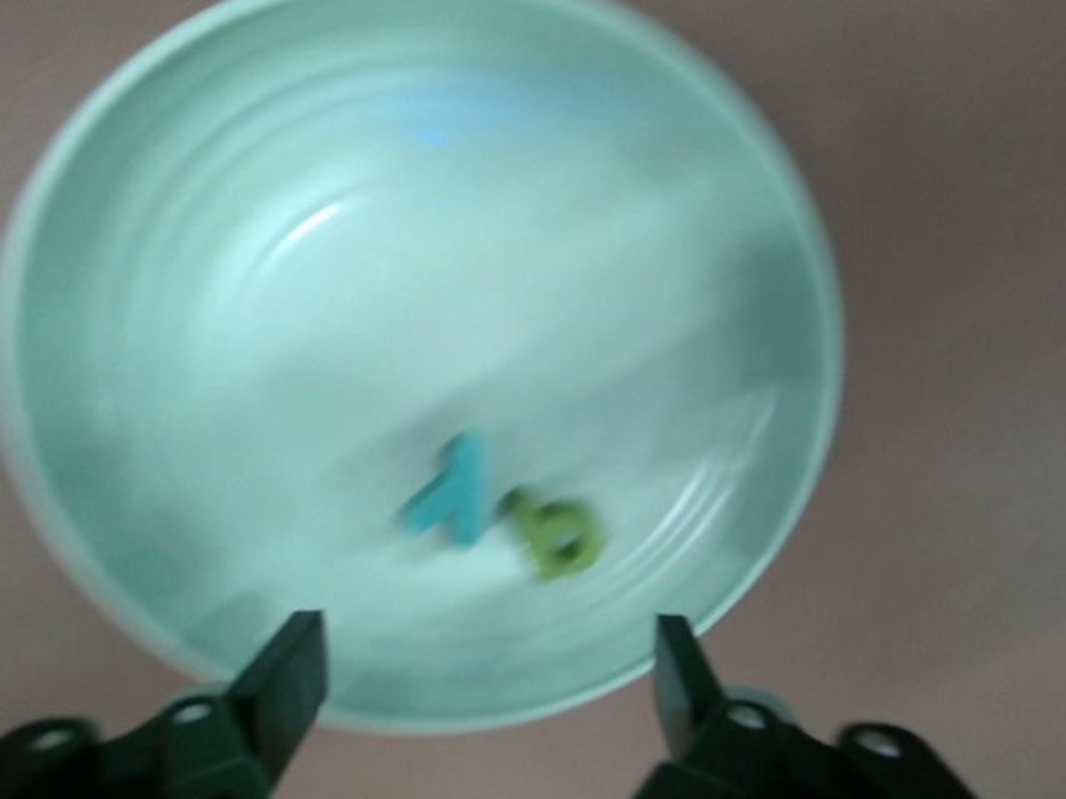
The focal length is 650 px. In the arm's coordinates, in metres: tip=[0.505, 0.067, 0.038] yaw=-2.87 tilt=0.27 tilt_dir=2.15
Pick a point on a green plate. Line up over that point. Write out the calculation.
Green plate: at (335, 250)
Where the gripper would land: (489, 551)
Gap right in the image ≈ -0.034 m
Gap up in the image ≈ 0.093 m
Image right, in the arm's axes = (cos(yaw), sin(yaw)) = (cos(-2.87), sin(-2.87)) = (-0.963, -0.268)
Image up, in the arm's axes = (-sin(yaw), cos(yaw)) = (0.268, -0.963)
Move = gap right × image right + gap up × image up = -0.034 × (-0.963, -0.268) + 0.093 × (0.268, -0.963) = (0.058, -0.080) m
Goal = tip + move = (0.505, 0.067) + (0.058, -0.080) = (0.563, -0.013) m
Length of the move = √(0.058² + (-0.080)²) = 0.099 m
Lined up to begin with (within 0.02 m)? 0.099 ≥ 0.02, so no
